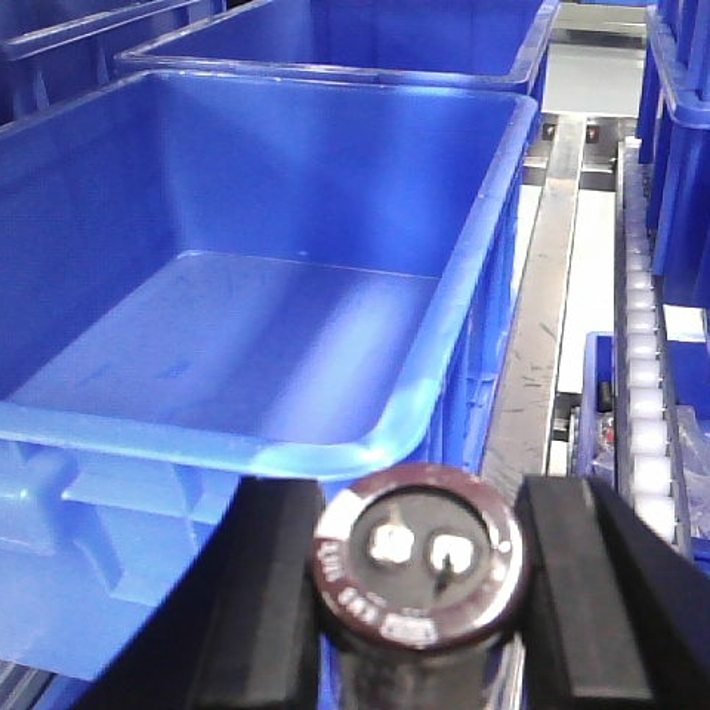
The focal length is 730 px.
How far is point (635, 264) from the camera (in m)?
0.710
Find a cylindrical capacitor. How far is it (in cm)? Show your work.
Location: (420, 562)
Edges: (317, 586), (524, 586)
Size in the image = 524 - 317 = 207 px
Physical size ≈ 2.5 cm
Distance from the camera = focal length · physical size / size in the image = 730 · 2.5 / 207 = 8.8 cm
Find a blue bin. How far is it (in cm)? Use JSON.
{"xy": [216, 280], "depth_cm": 63.6}
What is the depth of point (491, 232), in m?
0.351
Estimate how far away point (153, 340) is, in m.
0.561
